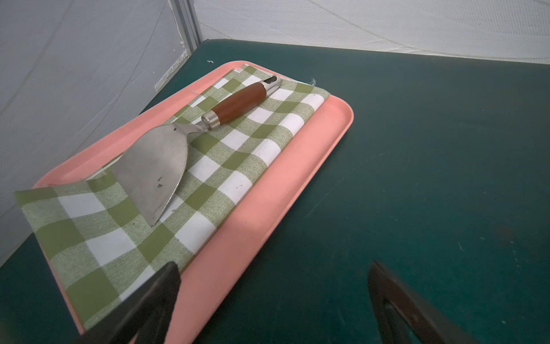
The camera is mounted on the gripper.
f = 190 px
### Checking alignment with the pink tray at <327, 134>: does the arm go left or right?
right

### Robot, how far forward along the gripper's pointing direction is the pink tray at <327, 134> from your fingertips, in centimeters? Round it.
15 cm

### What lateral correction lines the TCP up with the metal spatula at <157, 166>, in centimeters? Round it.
left: 11 cm

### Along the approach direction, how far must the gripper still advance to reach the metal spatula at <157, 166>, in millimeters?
97 mm

